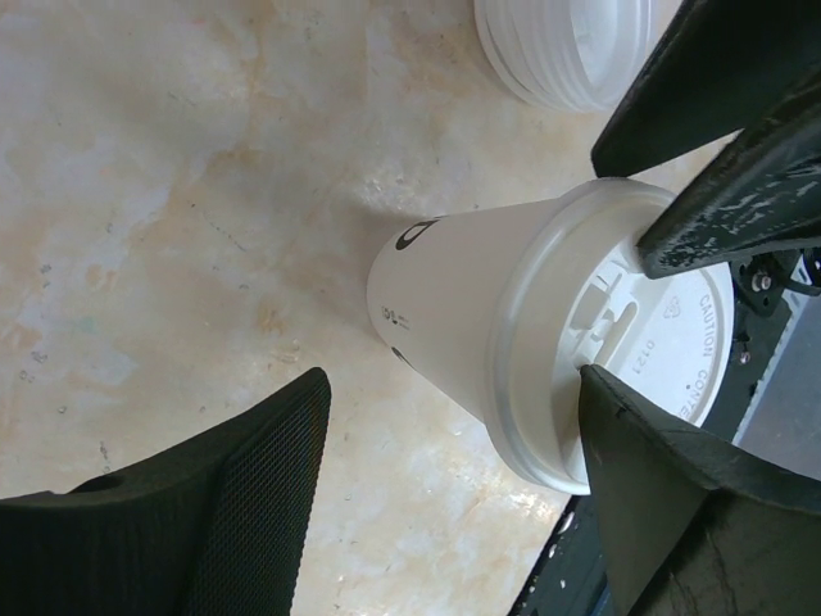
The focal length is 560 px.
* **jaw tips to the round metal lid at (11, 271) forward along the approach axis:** Can't see any round metal lid.
